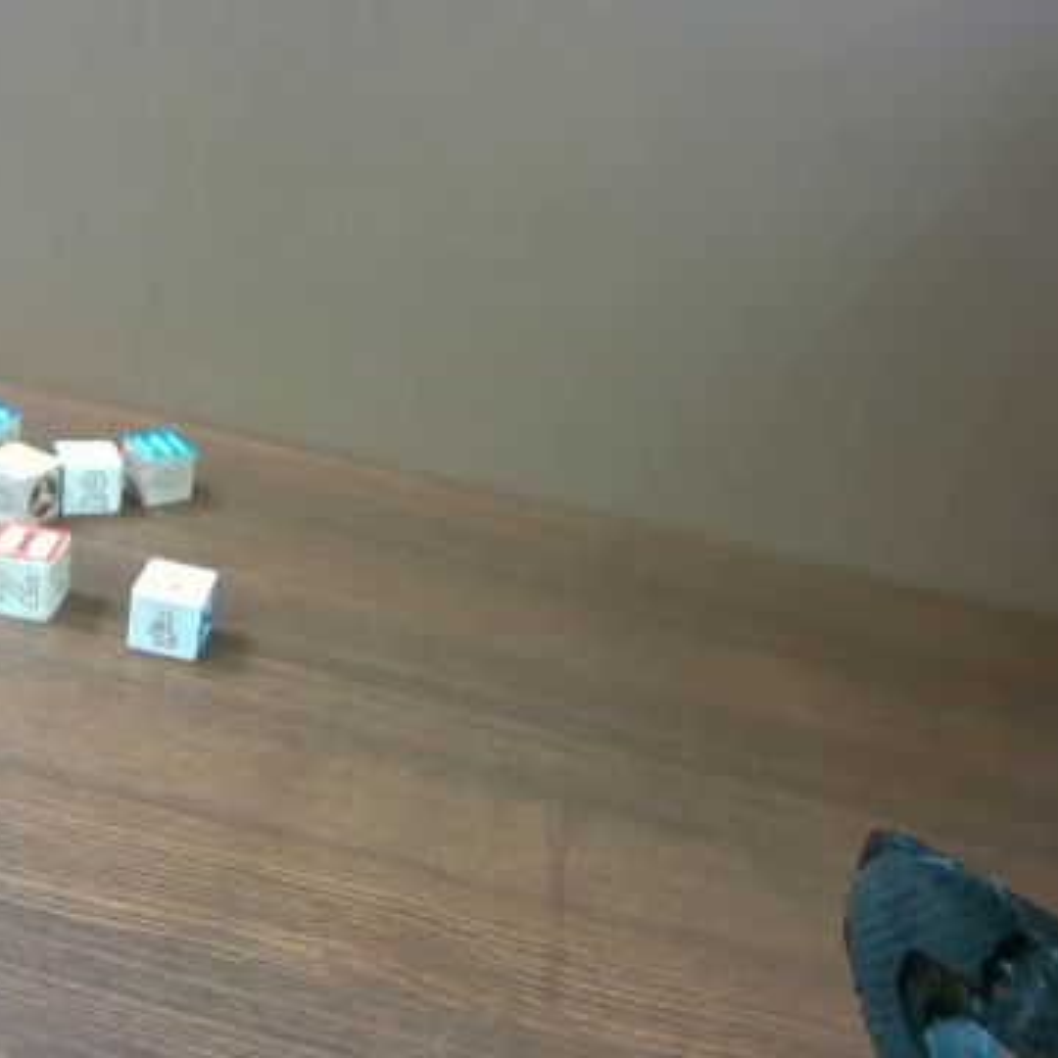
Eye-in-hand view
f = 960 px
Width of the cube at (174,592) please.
1.3 in
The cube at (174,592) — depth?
15.7 in
